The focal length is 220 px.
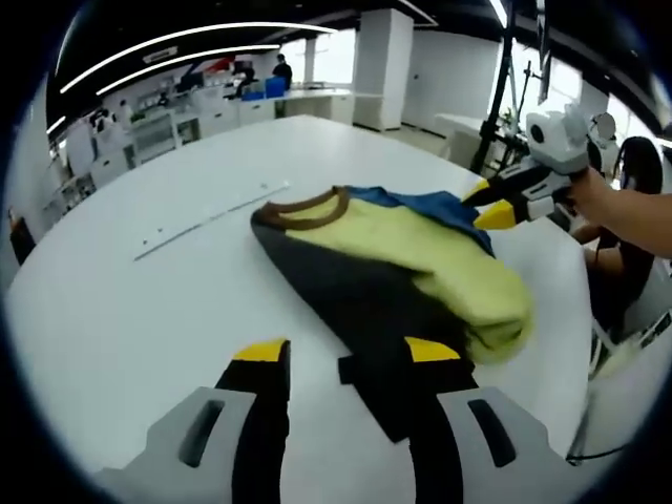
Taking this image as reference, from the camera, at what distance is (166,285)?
19.6cm

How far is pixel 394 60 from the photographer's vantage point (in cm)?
287.6

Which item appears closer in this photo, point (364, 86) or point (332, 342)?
point (332, 342)

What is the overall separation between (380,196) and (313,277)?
0.214 metres

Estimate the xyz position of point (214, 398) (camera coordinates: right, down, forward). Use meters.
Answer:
(-0.045, 0.052, 0.054)

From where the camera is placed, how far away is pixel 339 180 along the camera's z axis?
15.56 inches

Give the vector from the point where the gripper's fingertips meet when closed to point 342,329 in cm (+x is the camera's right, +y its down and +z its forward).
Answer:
(0.1, 1.3, 4.5)

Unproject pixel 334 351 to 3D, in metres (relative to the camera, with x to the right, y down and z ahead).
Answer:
(-0.009, 0.085, 0.172)

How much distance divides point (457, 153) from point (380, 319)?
7.488ft

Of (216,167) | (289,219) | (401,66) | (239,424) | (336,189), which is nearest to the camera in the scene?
(239,424)

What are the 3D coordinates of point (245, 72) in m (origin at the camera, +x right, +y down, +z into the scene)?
(-2.111, -3.716, 3.262)

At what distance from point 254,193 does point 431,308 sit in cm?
31.6

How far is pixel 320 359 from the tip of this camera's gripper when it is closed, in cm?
6.0

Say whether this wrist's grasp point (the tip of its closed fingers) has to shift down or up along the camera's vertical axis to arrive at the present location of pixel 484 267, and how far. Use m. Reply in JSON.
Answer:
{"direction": "up", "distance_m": 0.032}

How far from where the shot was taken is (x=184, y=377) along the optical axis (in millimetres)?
131

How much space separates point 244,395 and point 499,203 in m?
0.261

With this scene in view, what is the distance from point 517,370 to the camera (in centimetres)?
15.0

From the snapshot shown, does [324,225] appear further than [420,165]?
No

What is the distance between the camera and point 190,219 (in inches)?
11.23

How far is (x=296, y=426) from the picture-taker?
0.122 metres

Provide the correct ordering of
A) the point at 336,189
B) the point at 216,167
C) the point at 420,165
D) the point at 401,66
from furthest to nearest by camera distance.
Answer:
1. the point at 401,66
2. the point at 420,165
3. the point at 216,167
4. the point at 336,189

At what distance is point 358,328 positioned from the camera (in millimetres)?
165

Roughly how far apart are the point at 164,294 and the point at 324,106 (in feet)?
9.589

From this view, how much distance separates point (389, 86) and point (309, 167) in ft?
13.128

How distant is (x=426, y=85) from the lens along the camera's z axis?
11.328ft

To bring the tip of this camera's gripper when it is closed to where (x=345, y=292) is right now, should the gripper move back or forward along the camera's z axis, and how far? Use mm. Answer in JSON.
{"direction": "forward", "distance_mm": 51}

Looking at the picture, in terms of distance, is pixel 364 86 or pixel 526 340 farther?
pixel 364 86
